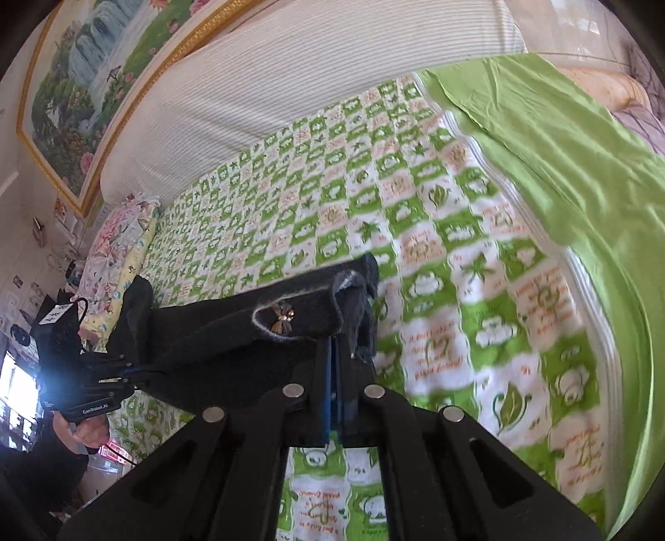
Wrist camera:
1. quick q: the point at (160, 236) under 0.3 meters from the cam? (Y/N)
N
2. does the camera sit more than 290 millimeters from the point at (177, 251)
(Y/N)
Y
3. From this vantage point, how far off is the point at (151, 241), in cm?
about 71.8 centimeters
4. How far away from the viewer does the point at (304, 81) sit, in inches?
about 17.4 inches
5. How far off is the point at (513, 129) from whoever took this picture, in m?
about 0.212 meters
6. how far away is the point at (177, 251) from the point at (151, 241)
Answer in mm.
about 292 millimeters
